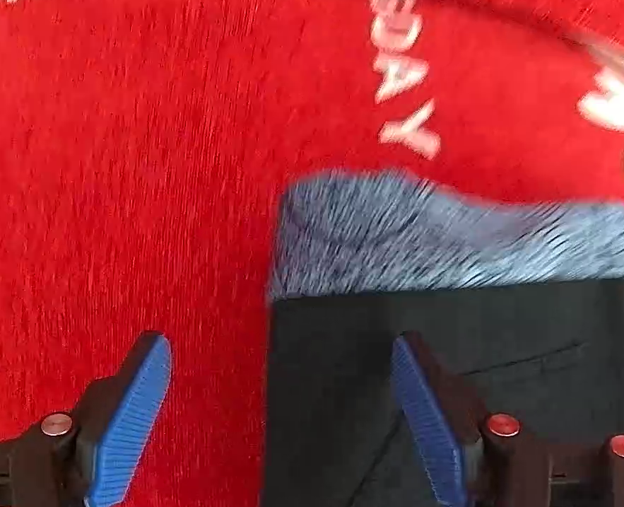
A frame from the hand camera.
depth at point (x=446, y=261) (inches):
6
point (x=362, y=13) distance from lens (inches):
9
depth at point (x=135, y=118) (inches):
7
